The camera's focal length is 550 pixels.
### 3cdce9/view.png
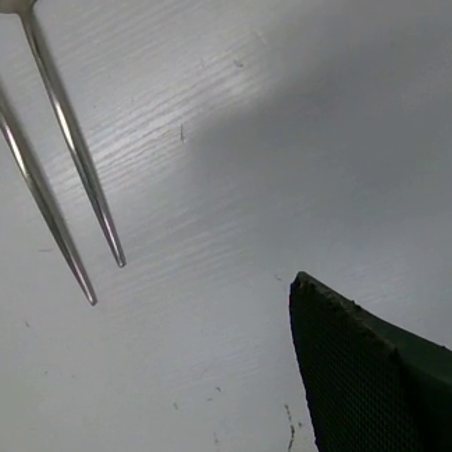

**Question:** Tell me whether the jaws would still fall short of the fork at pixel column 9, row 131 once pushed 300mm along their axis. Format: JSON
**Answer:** {"estimate": false}

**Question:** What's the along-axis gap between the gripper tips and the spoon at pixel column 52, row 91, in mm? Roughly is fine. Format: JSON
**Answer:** {"estimate_mm": 182}

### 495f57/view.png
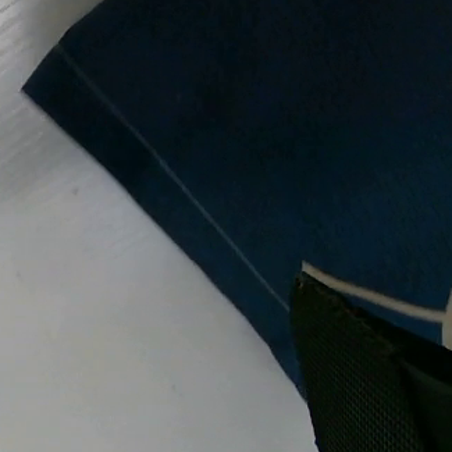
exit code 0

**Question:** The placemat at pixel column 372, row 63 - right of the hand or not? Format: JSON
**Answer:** {"estimate": true}

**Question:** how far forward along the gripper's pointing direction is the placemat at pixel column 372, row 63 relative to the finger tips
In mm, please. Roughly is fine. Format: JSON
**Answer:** {"estimate_mm": 74}

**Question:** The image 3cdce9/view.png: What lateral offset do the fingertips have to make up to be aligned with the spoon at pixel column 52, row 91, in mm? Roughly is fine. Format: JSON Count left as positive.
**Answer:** {"left_mm": 53}

